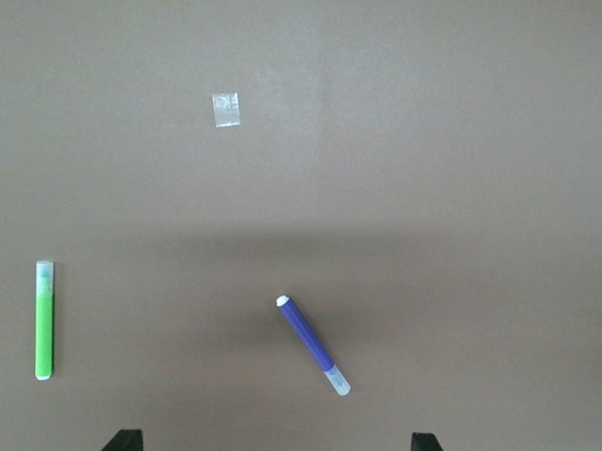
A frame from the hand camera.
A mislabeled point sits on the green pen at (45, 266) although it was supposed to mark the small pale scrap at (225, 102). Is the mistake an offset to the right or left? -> left
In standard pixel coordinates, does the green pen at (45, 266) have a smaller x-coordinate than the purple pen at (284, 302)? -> yes
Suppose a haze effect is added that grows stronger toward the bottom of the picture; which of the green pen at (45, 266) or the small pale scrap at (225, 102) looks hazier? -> the green pen
